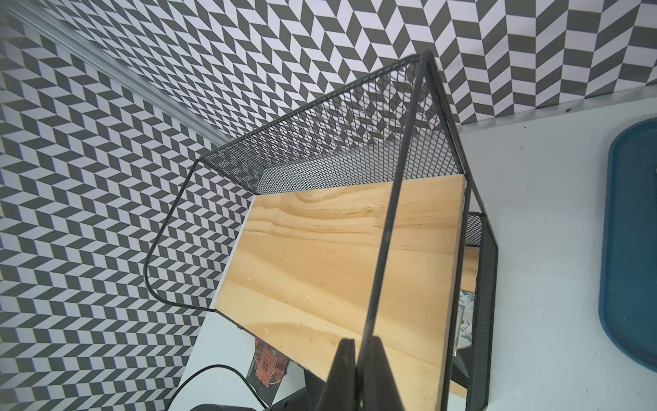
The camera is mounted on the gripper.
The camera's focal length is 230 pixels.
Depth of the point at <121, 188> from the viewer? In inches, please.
Roughly 22 inches.
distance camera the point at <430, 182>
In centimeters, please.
Roughly 17 centimeters.
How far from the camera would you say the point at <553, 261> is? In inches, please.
Roughly 10 inches.
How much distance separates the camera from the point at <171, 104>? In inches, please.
Roughly 24 inches.
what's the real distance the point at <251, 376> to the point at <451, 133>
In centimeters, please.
Roughly 50 centimeters.
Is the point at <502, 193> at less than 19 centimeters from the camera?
No.
